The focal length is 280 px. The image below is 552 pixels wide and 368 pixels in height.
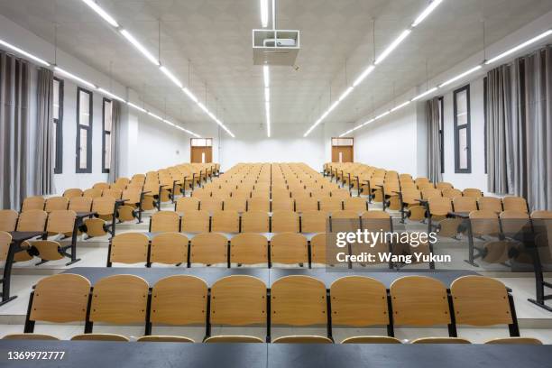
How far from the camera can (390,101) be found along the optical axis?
12.9 m

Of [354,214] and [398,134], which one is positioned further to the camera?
[398,134]

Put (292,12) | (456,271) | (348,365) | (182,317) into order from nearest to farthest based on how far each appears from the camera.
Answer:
1. (348,365)
2. (182,317)
3. (456,271)
4. (292,12)

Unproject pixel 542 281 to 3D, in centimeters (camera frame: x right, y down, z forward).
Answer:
(297, 109, 313)

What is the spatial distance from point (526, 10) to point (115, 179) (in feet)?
39.2

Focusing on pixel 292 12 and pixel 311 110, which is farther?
pixel 311 110

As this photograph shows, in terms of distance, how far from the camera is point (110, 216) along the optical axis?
5.54 meters

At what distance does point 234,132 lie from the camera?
60.5 feet

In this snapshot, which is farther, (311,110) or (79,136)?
(311,110)

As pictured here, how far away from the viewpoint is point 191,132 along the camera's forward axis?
1681 cm

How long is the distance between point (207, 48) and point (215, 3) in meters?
1.92

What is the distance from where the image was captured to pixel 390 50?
508cm

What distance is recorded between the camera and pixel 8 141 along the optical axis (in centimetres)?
583

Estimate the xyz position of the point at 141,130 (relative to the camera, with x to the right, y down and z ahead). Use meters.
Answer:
(-6.24, -2.49, 13.00)

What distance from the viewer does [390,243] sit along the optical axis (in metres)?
3.81

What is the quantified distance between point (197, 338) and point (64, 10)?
6340 mm

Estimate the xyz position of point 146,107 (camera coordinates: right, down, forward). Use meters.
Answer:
(-6.12, -3.60, 13.27)

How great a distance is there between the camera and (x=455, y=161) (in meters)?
9.21

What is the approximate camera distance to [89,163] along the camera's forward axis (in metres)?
9.05

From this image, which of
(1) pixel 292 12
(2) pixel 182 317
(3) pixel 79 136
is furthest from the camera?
(3) pixel 79 136

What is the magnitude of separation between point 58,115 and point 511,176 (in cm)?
1151

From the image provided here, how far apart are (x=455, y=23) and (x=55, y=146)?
10.1 meters

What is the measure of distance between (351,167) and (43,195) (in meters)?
10.3
